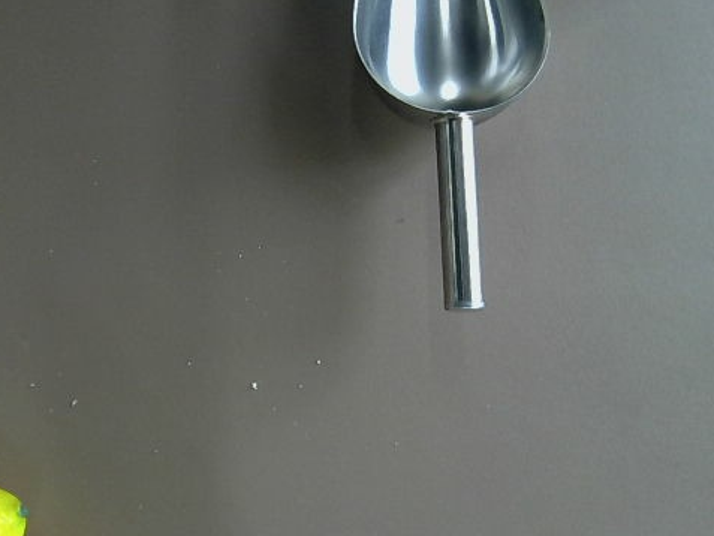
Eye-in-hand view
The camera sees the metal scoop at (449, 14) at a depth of 364mm.
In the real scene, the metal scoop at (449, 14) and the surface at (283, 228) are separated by 141mm, point to point.
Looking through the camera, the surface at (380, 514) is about 375mm away.
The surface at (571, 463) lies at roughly 383mm from the camera.
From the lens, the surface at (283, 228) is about 377mm away.
